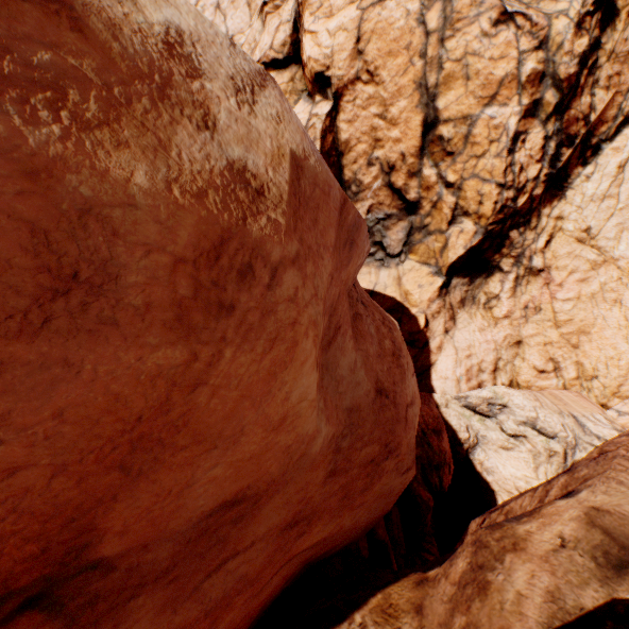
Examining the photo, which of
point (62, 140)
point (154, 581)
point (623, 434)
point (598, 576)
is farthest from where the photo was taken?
point (623, 434)

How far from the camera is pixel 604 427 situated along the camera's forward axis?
16.5 m

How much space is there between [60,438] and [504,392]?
19580mm

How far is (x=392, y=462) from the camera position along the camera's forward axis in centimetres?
561

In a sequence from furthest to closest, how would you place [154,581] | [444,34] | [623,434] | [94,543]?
[444,34]
[623,434]
[154,581]
[94,543]

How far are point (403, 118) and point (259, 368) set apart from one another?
798 inches

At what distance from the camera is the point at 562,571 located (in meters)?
4.60

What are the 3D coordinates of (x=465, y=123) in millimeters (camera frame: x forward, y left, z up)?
(17112, -7679, 9672)

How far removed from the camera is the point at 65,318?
1396 mm

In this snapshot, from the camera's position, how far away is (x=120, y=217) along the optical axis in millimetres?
1513

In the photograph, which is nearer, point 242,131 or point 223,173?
point 223,173

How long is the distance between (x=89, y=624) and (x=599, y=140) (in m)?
25.5

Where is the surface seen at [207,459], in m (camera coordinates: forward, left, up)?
(2.50, 0.78, -1.06)

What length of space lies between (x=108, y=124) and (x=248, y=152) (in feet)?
3.09

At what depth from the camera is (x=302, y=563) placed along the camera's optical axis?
532 centimetres

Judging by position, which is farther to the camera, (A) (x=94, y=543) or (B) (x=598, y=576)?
(B) (x=598, y=576)

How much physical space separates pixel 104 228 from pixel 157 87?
86cm

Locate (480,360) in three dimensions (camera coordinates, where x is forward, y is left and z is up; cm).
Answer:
(1982, -977, -271)

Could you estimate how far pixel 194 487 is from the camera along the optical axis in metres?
2.62

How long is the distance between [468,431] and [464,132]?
50.8 ft

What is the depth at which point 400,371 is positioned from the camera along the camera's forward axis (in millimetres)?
6611

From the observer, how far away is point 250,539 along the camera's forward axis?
3615 mm

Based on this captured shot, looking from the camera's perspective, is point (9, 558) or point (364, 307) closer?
point (9, 558)
